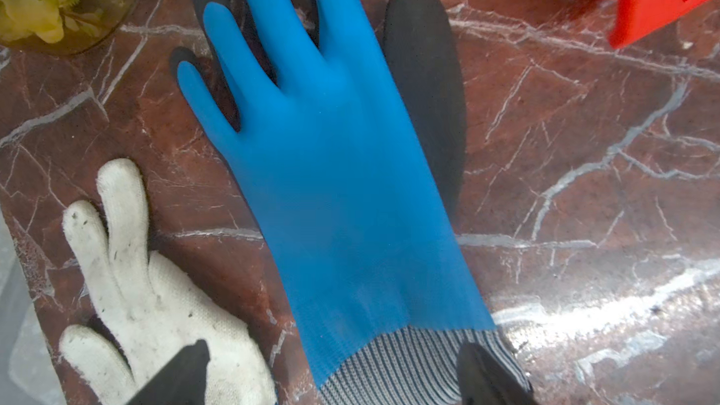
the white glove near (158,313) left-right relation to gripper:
Left.
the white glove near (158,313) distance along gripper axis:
0.068 meters.
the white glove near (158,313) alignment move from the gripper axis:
0.094 meters to the left, then 0.059 meters down.
